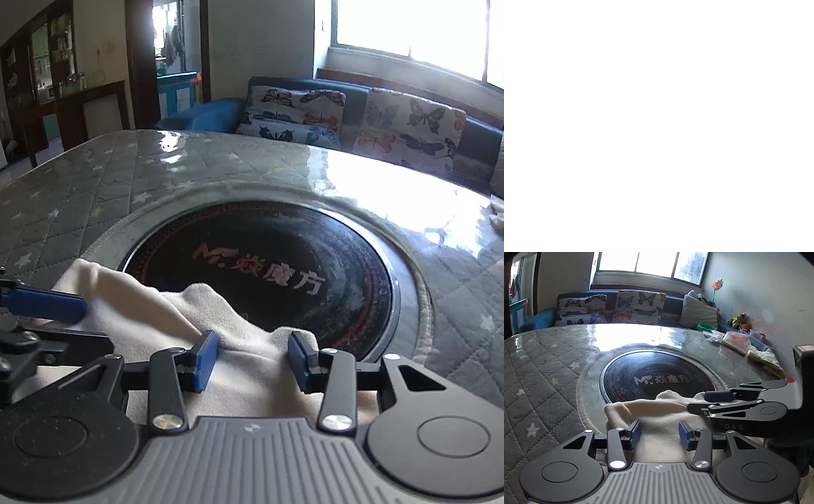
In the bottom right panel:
the cream garment at pixel column 659, row 418 distance from lens ... 17.0 cm
farther object (the spot at column 575, row 426 | the table at pixel column 543, row 378) ... the table at pixel column 543, row 378
the spot at column 656, row 322 distance from the cream garment at pixel column 659, row 418 ... 173.1 cm
the spot at column 706, row 430 or the spot at column 642, row 266 in front ... the spot at column 706, row 430
